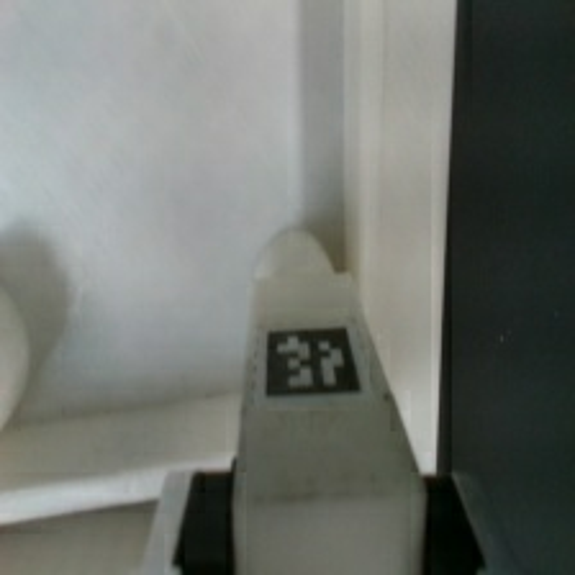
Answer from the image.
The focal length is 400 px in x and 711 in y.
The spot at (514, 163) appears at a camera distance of 155 mm.
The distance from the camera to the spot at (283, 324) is 95 mm.
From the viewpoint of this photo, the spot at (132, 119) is 138 mm away.
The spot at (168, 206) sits 144 mm from the camera.
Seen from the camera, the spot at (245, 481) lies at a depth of 65 mm.
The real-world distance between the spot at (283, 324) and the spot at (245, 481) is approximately 33 mm.
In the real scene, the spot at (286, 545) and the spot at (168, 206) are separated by 99 mm, point to point.
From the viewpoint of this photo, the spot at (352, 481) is 64 mm away.
